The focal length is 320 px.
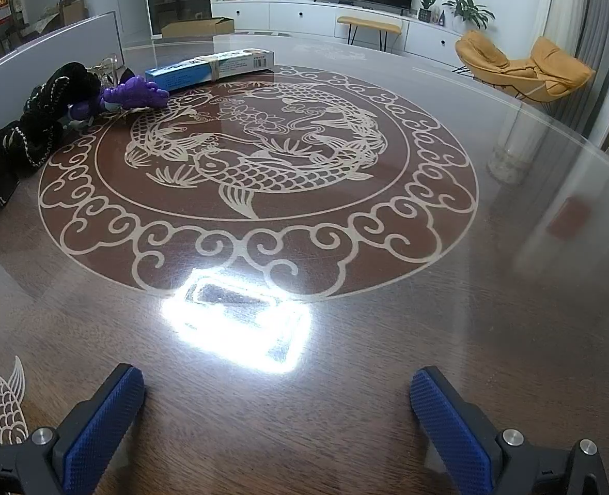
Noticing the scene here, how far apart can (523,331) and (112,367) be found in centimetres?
19.5

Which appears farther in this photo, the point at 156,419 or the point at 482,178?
the point at 482,178

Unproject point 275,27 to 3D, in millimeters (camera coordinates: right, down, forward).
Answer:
(-210, -2050, 2426)

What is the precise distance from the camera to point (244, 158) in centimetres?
20.5

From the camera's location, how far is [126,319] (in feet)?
0.400

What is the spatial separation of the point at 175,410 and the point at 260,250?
0.273 feet

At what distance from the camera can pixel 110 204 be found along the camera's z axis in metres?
0.170

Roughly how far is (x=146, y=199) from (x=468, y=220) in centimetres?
19.8

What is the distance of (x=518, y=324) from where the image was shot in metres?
0.135

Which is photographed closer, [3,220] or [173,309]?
[173,309]

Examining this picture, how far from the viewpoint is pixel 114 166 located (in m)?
0.197

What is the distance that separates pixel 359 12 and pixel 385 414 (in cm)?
290.8

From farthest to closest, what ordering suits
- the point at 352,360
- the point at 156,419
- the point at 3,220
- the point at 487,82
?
the point at 487,82 > the point at 3,220 > the point at 352,360 > the point at 156,419

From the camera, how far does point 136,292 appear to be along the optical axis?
13.1 cm

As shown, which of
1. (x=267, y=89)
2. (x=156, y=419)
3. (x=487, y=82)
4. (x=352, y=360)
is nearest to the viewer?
(x=156, y=419)

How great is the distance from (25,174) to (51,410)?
0.227 meters

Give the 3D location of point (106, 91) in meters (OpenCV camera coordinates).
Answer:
(-0.171, -0.145, 0.219)

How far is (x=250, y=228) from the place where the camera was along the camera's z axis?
0.531 feet

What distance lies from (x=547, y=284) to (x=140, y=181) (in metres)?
0.267

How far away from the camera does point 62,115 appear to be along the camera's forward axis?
0.221m

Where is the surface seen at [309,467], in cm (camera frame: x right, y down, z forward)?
(0.3, 7.5, 9.0)

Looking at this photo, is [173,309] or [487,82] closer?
[173,309]

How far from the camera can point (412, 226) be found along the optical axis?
0.568 ft
